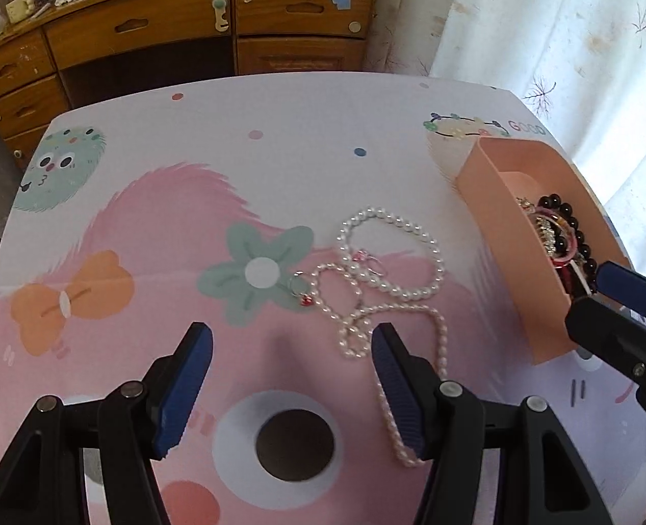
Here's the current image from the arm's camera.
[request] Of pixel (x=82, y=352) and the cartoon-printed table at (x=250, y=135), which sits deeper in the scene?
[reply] the cartoon-printed table at (x=250, y=135)
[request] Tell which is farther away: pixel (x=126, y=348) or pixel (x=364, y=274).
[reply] pixel (x=364, y=274)
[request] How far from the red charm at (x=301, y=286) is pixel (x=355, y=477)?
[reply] 119 millimeters
